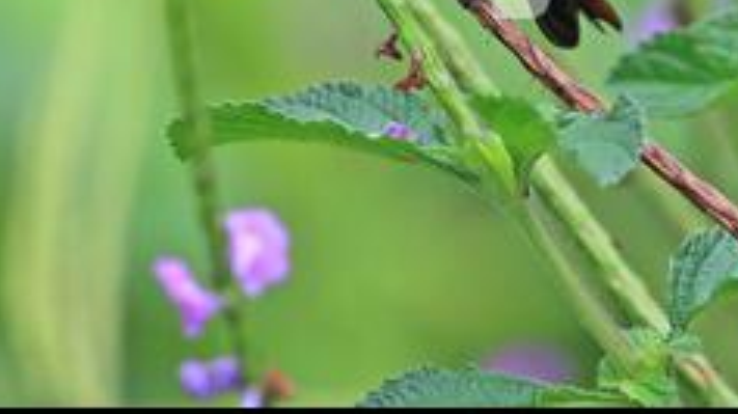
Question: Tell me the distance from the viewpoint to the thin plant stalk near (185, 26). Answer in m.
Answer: around 0.805 metres

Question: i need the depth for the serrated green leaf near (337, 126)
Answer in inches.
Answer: around 29.7 inches

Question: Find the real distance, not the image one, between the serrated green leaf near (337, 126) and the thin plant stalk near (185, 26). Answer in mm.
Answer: around 62 millimetres

